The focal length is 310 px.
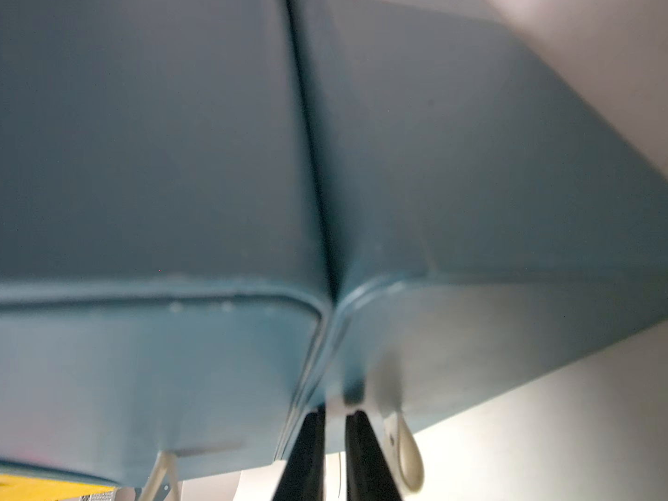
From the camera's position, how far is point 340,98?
60 millimetres

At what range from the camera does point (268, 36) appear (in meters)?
0.069

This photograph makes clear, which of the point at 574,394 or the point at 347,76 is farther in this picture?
the point at 574,394

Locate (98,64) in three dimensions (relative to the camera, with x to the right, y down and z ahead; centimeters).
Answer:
(-4.0, -3.0, 5.3)

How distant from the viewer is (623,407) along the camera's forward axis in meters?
0.079

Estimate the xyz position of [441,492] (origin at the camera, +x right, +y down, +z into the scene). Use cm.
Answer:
(5.2, 10.8, 15.2)

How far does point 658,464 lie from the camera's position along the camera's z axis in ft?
0.236

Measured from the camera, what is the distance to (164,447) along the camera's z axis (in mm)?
92

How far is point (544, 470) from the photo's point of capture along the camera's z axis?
10.0cm

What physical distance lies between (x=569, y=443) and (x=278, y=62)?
123mm

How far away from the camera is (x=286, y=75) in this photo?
0.211 feet

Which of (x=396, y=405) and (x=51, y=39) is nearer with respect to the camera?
(x=51, y=39)

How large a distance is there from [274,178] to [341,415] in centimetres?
6.9

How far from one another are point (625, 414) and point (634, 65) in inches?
3.07

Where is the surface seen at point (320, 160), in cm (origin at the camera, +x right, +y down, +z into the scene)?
(-0.2, -1.5, 5.4)

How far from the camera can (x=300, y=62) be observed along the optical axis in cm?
6.9

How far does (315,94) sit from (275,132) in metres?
0.014

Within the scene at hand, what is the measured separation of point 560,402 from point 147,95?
0.126 metres

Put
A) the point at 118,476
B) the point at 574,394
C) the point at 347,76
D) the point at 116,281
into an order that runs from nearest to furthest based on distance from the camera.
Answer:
the point at 116,281, the point at 347,76, the point at 574,394, the point at 118,476

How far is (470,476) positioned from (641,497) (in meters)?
0.068

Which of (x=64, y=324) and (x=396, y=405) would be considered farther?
(x=396, y=405)

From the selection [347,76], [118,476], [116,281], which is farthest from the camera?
[118,476]

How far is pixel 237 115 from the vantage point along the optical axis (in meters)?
0.054
